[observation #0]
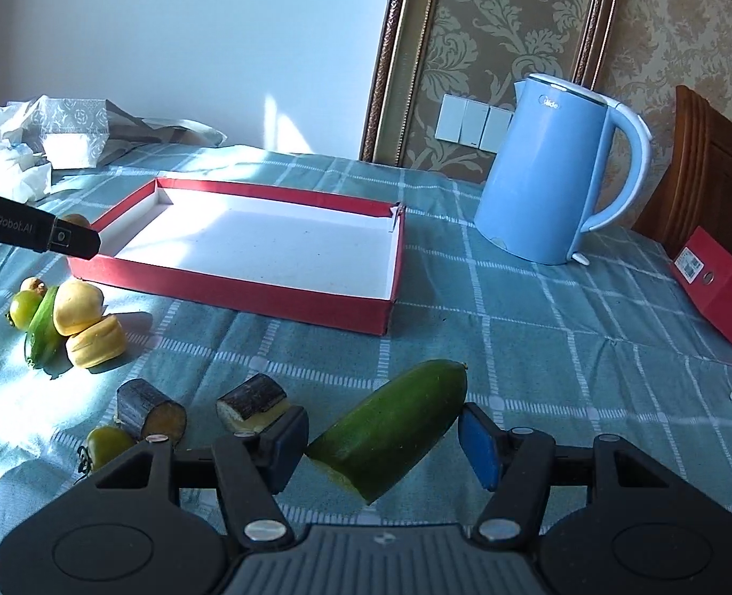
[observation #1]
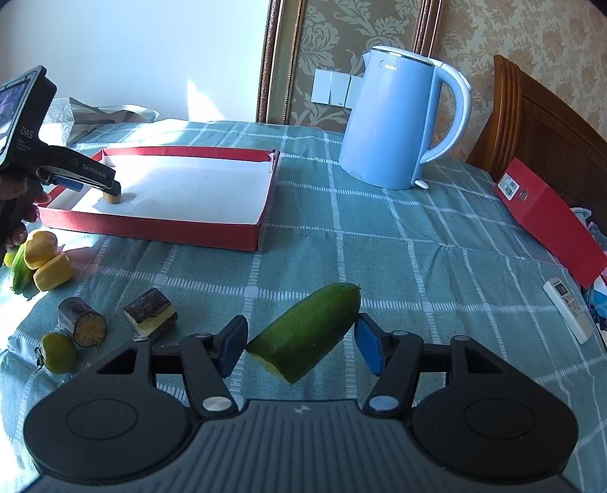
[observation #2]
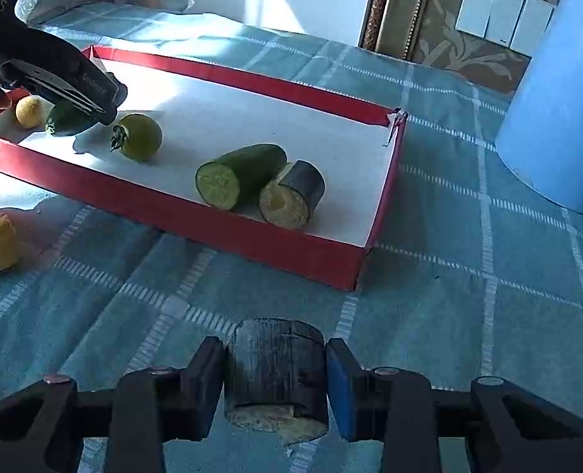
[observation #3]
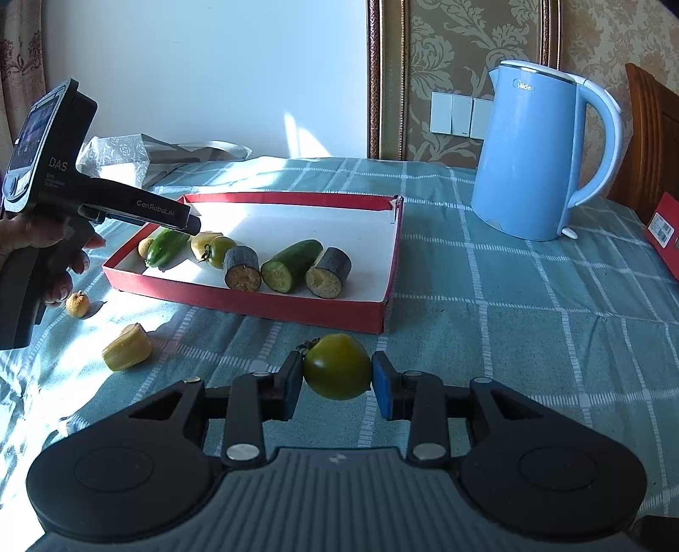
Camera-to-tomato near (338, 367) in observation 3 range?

129 millimeters

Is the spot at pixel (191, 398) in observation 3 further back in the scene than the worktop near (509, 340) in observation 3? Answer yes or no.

no

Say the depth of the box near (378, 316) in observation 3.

238 millimeters

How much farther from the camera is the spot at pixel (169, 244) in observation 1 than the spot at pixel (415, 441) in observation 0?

163 millimeters

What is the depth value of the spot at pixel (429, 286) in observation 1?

290 millimeters

